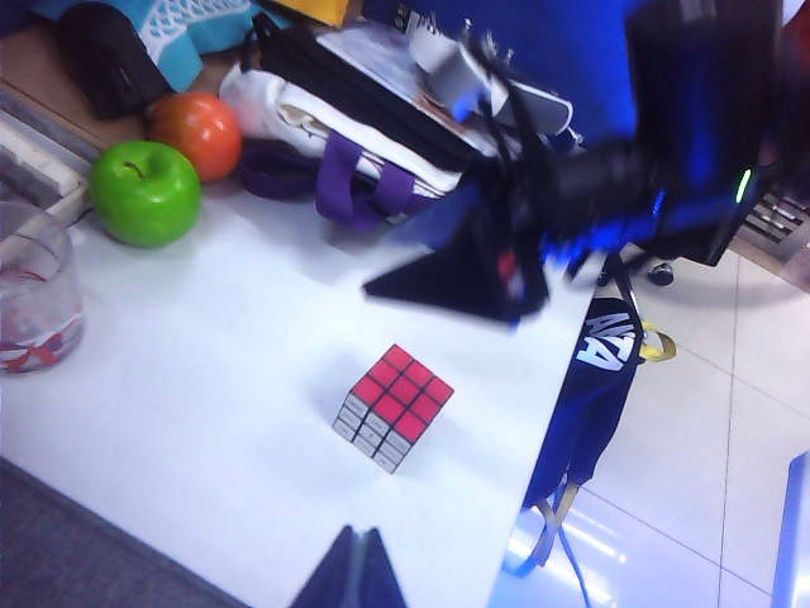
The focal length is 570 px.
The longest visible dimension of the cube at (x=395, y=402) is 3.1 in.
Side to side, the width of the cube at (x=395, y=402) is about 2.2 in.
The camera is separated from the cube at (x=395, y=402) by 15.5 in.
